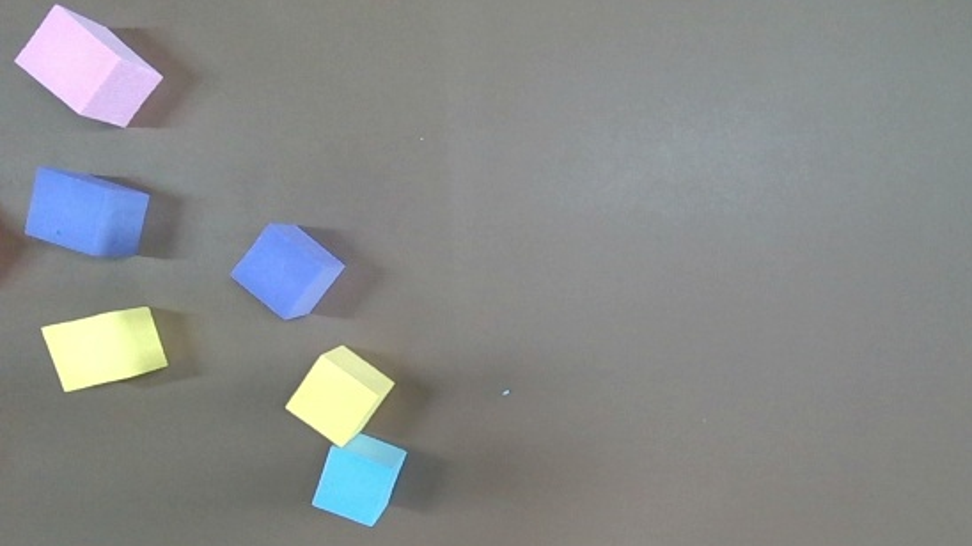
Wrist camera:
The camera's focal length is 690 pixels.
width of the pale yellow block seen at (103, 348): 5.9 centimetres.
the blue block seen at (286, 270) measured width: 7.1 centimetres.
